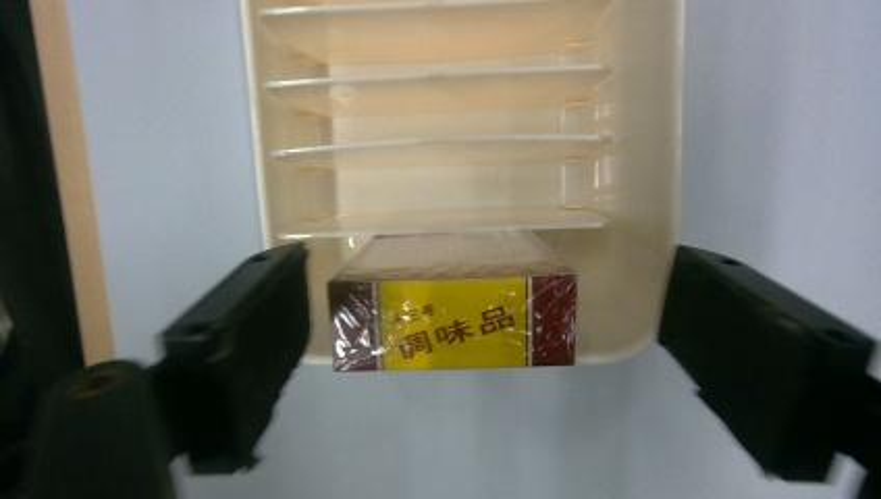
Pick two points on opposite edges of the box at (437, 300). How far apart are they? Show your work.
Real span ≈ 5.6 cm
Edge pixels: (331, 303), (576, 297)
Span in the image = sqrt((576 - 331)^2 + (303 - 297)^2) = 245 px
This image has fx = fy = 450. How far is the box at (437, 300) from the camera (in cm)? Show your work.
Depth = focal length * real span / span in the image = 450 * 5.6 / 245 = 10.3 cm
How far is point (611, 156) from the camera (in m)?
0.165
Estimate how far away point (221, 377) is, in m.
0.063
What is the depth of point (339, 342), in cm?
9.9
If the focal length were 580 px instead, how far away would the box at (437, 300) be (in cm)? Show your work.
Depth = focal length * real span / span in the image = 580 * 5.6 / 245 = 13.3 cm
